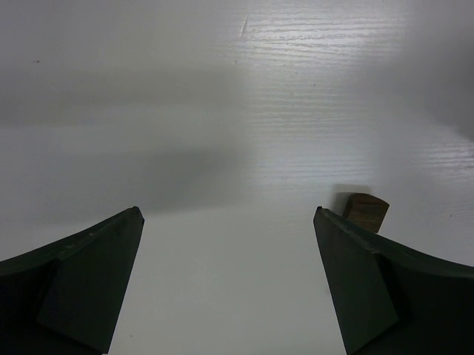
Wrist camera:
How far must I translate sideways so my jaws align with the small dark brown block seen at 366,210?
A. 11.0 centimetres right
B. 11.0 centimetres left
A. 11.0 centimetres right
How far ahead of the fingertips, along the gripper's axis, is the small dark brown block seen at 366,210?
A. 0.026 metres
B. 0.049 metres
B. 0.049 metres
